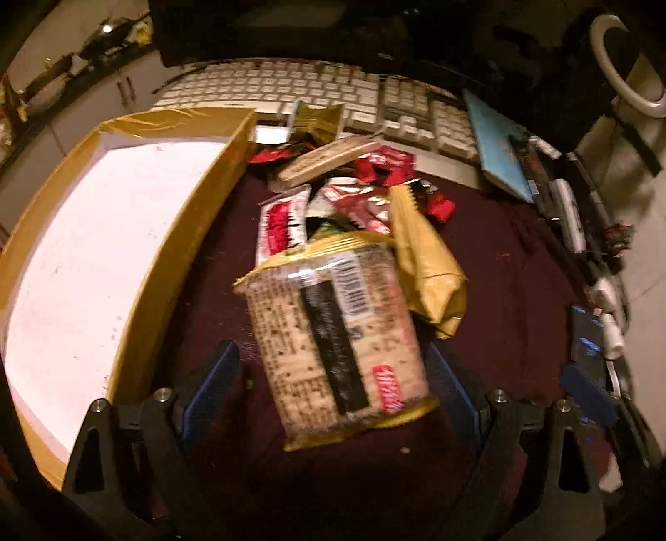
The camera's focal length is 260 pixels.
Which is farther from the spot the photo was taken from, the spot at pixel [242, 288] or the spot at pixel [313, 71]?
Answer:
the spot at pixel [313, 71]
How far from the camera would you say the spot at pixel [190, 170] is?
Answer:
186 mm
I'd like the distance from the camera to the spot at pixel [505, 356].
Answer:
158 mm
I need to know which of the spot at pixel [352, 311] and the spot at pixel [506, 171] is farther from the camera.
Answer:
the spot at pixel [506, 171]
Can you tell how far the spot at pixel [517, 116] is from the camera?
Answer:
258 mm
Tell me how far it is between the spot at pixel [506, 171] and the spot at pixel [352, 311].
Answer:
272 mm
